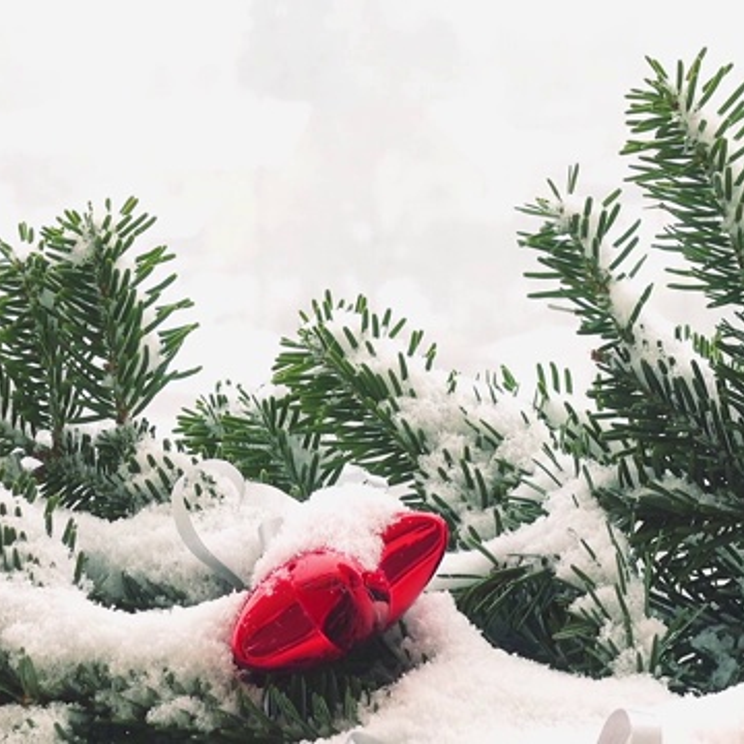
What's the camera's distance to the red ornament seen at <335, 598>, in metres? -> 0.675 metres.
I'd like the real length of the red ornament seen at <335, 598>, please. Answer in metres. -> 0.078 metres end to end.
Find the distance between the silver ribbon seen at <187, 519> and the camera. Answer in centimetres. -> It's roughly 73.2 centimetres from the lens.
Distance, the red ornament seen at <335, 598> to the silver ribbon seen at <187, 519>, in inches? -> approx 3.2 inches
